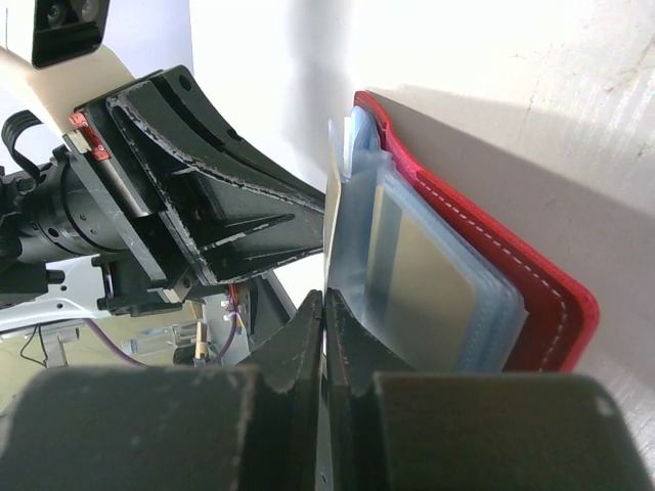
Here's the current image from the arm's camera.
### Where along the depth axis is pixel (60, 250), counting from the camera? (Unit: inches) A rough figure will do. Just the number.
9

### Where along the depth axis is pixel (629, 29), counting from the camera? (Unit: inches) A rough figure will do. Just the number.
4

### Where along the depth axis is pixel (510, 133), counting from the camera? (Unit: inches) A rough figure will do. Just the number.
5

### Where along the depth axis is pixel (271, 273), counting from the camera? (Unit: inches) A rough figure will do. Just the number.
15

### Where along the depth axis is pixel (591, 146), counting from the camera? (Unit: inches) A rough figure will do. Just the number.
4

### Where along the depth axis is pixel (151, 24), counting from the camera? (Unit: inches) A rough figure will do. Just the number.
24

